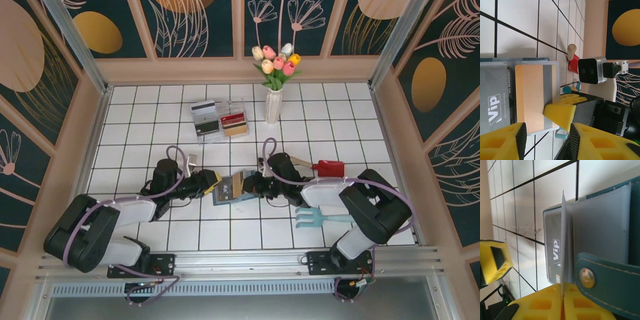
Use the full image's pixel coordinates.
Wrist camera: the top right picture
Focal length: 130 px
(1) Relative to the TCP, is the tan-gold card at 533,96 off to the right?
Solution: no
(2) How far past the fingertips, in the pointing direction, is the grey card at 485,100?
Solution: 35 millimetres
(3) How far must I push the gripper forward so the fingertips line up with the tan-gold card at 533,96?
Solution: 69 millimetres
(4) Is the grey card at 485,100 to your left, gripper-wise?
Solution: yes
